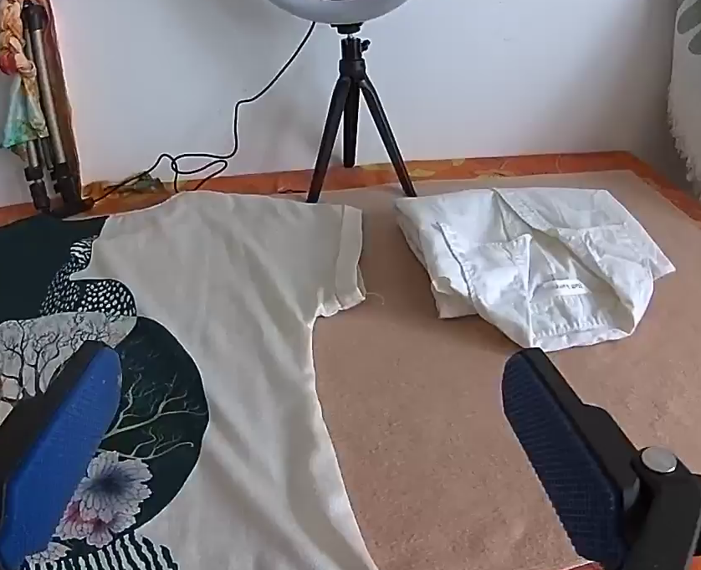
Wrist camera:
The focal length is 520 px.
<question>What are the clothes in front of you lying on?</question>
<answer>They are lying on a flat beige-brown covering with an orange patterned cloth showing at its edges.</answer>
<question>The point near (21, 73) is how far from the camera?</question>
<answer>51.6 centimetres</answer>
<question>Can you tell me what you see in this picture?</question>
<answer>I see a cream short-sleeved top with a dark tree and flower print lying beside a folded white garment, with a black tripod behind them and my two blue-padded gripper fingers in front.</answer>
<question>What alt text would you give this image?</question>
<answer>A printed cream top and a folded white garment lie in front of a small black tripod, seen between two blue gripper pads.</answer>
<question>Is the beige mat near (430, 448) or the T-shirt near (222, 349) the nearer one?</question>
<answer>the beige mat</answer>
